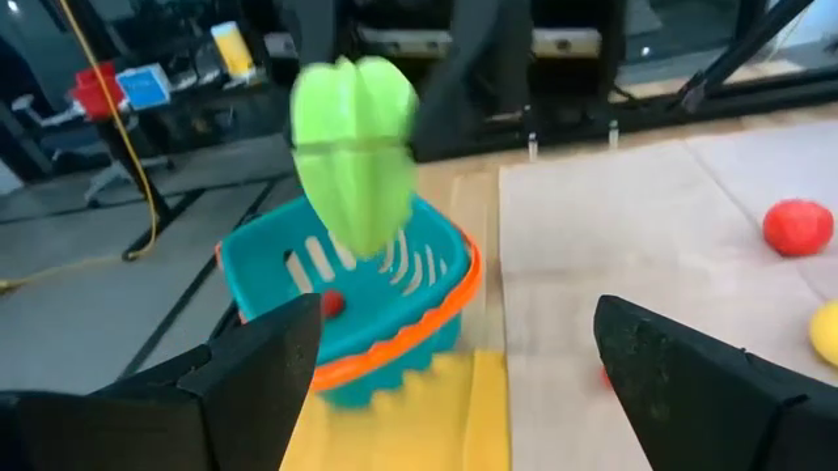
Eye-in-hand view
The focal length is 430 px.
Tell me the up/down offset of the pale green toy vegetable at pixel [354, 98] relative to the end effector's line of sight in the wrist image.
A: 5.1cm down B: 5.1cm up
B: 5.1cm up
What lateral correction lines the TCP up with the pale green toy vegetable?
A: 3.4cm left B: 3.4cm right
A: 3.4cm left
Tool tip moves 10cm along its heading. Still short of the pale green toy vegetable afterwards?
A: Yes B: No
B: No
